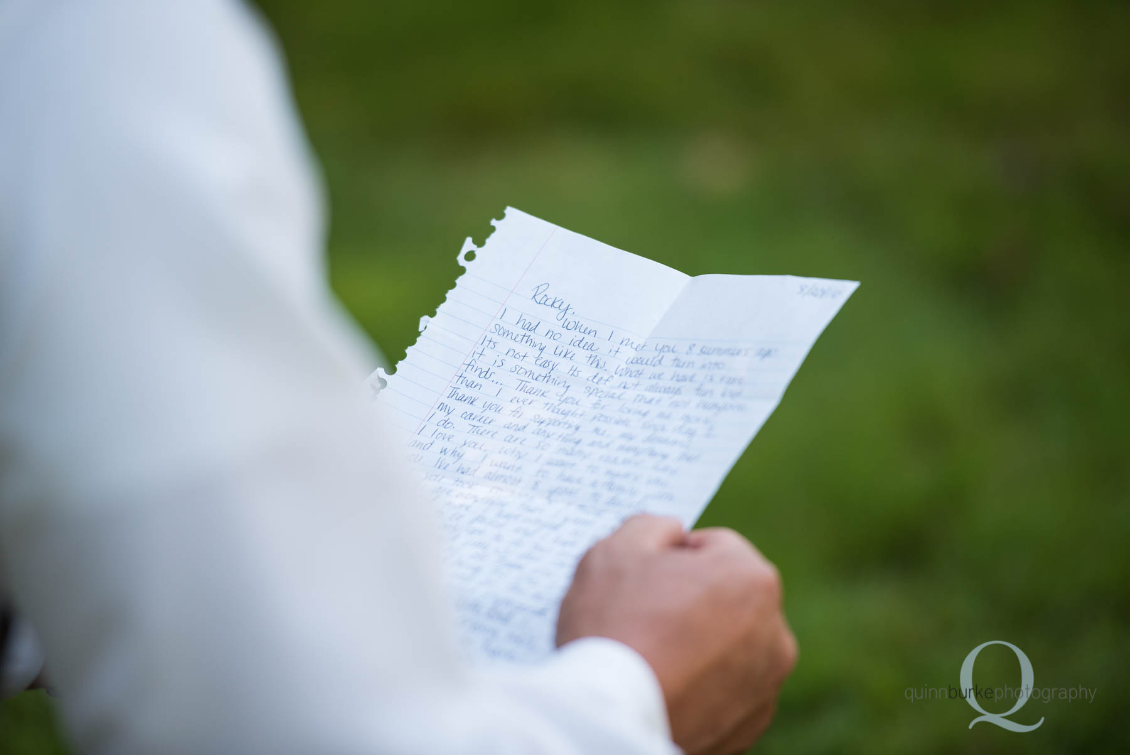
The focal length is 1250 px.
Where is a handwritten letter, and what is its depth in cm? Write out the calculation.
Position in the image: (583, 408)
Opposite edges: (444, 530), (790, 276)
Size in pixels = √((790 - 444)² + (530 - 276)²) = 429 px
Physical size ≈ 24.0 cm
Distance from the camera = focal length · physical size / size in pixels = 1250 · 24.0 / 429 = 69.9 cm
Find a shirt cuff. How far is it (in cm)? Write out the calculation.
Position in the image: (617, 679)
Opposite edges: (566, 643), (670, 725)
Size in pixels = √((670 - 566)² + (725 - 643)²) = 132 px
Physical size ≈ 5.9 cm
Distance from the camera = focal length · physical size / size in pixels = 1250 · 5.9 / 132 = 55.9 cm
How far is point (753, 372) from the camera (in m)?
0.67
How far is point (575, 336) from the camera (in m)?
0.72
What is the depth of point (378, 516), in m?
0.48
